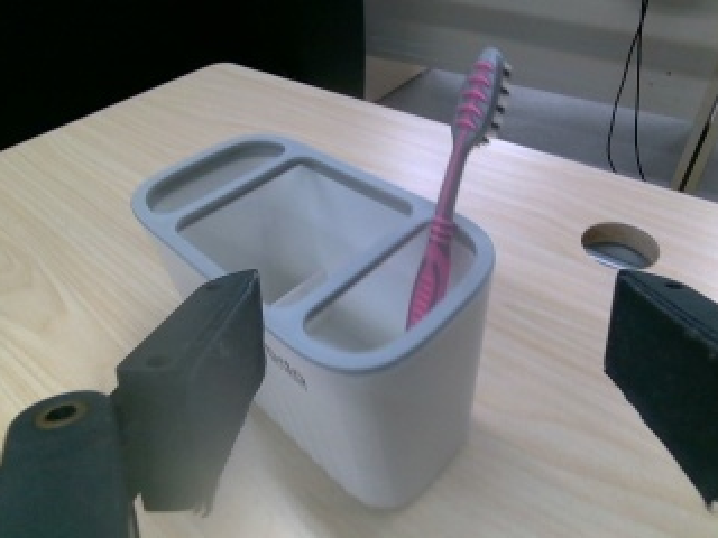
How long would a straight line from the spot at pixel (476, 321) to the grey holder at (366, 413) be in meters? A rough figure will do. 0.05m
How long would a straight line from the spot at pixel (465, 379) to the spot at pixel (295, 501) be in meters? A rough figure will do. 0.10m
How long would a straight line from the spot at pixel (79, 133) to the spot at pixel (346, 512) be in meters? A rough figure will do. 0.50m
